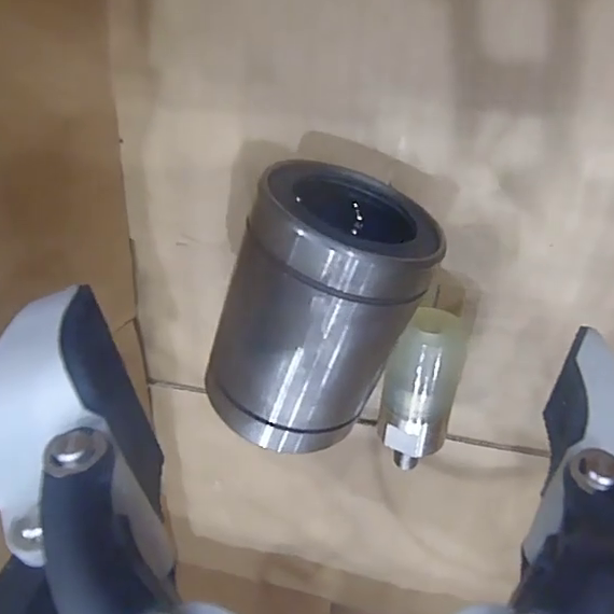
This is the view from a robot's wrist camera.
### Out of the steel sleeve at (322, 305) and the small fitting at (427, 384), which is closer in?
the steel sleeve

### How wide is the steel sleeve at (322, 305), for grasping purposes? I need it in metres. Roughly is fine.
approximately 0.05 metres

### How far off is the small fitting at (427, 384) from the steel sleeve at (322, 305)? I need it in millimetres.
approximately 60 millimetres

